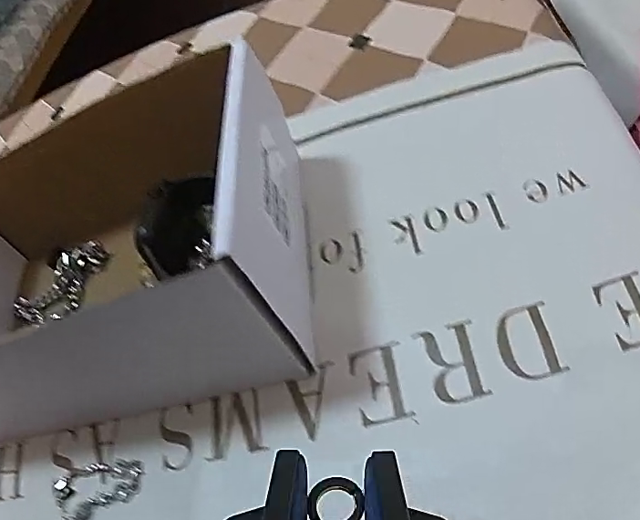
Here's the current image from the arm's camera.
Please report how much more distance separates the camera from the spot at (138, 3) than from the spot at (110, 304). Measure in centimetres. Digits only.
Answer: 165
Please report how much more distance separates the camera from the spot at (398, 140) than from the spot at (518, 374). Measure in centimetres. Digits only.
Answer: 8
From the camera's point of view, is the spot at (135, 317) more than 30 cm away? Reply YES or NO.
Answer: NO.
